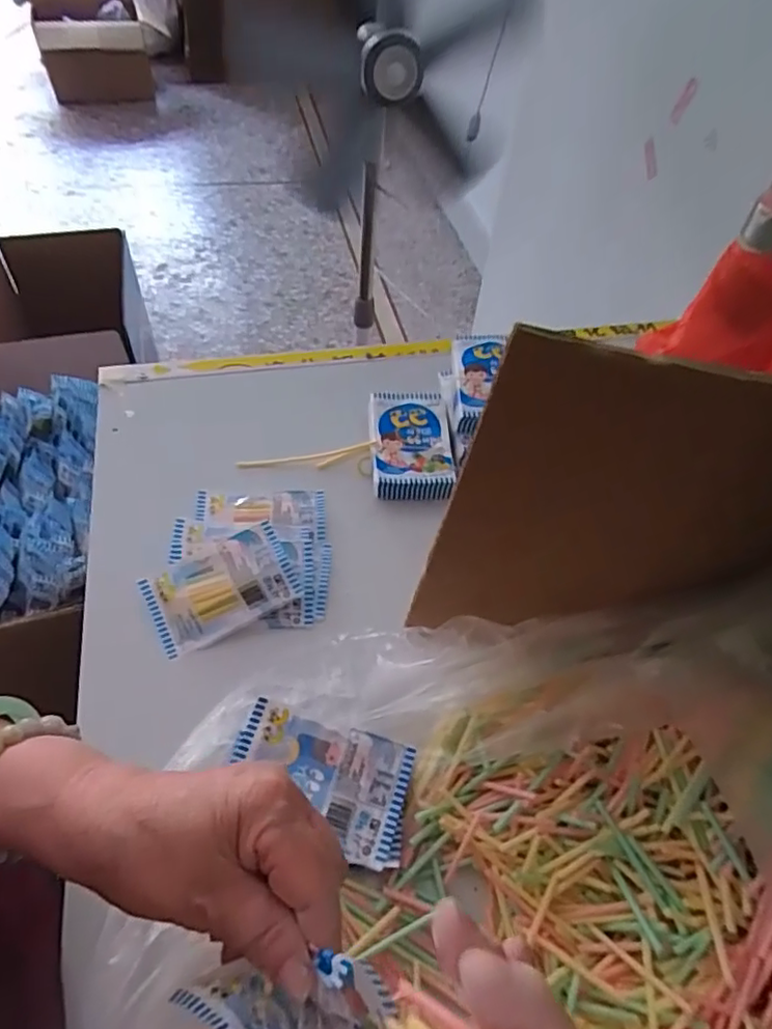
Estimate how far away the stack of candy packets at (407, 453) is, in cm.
55.5
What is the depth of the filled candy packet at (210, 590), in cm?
44.9
